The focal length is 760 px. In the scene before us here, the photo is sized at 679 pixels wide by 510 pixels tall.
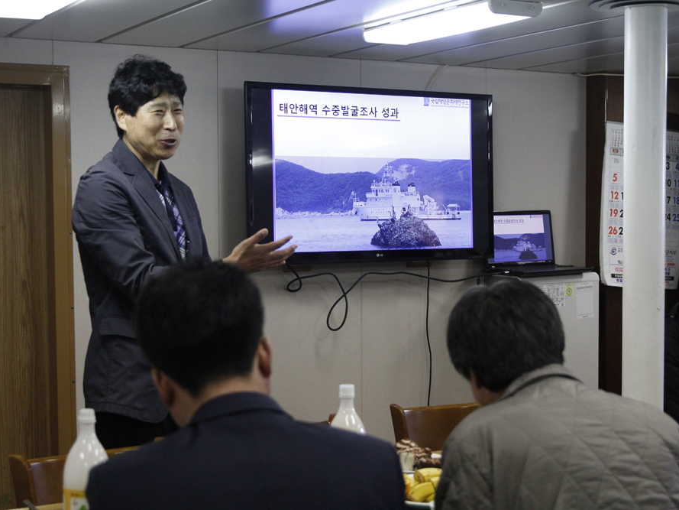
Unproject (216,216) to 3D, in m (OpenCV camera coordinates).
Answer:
(-0.65, -0.20, 3.99)

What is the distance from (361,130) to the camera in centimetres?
411

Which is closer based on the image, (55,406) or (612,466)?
(612,466)

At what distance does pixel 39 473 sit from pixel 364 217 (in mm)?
2492

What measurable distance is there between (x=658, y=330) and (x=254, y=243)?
1834mm

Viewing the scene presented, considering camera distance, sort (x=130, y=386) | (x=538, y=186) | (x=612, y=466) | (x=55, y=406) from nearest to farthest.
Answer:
(x=612, y=466) < (x=130, y=386) < (x=55, y=406) < (x=538, y=186)

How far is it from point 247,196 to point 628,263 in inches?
73.2

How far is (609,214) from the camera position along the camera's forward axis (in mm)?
4674

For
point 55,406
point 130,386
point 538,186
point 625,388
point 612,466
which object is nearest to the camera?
point 612,466

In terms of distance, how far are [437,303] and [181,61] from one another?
197 cm

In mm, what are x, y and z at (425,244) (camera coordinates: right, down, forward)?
(482, -60, 4280)

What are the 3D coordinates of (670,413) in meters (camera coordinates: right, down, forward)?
(1.31, 0.63, 3.01)

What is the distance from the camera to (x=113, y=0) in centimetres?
297

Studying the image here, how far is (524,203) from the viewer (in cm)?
468

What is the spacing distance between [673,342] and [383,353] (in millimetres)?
1735

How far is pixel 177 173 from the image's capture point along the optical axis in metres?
3.90

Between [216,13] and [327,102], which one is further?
[327,102]

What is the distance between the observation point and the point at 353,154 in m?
4.10

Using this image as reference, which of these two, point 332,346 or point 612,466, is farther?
point 332,346

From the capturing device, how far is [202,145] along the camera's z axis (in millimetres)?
3946

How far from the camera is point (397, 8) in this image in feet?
10.3

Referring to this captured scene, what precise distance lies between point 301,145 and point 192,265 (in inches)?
117

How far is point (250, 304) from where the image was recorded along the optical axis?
102 cm
